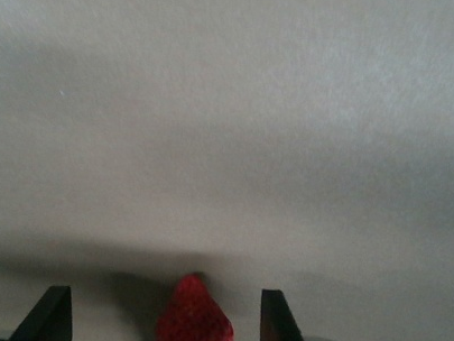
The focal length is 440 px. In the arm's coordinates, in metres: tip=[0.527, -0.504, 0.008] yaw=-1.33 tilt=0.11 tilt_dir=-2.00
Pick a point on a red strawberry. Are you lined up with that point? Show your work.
Red strawberry: pixel (193, 330)
Going straight down, the gripper lands at: (165, 322)
Error right in the image ≈ 0.010 m
Error up in the image ≈ 0.002 m
Image right, in the arm's axes = (cos(yaw), sin(yaw)) = (cos(-1.33), sin(-1.33)) = (0.238, -0.971)
Image up, in the arm's axes = (-sin(yaw), cos(yaw)) = (0.971, 0.238)
Move = error right × image right + error up × image up = 0.010 × (0.238, -0.971) + 0.002 × (0.971, 0.238) = (0.004, -0.009) m
Target = tip + move = (0.527, -0.504) + (0.004, -0.009) = (0.531, -0.513) m
Distance to move = √(0.004² + (-0.009)²) = 0.010 m
Lined up (within 0.02 m)? 0.010 < 0.02, so yes
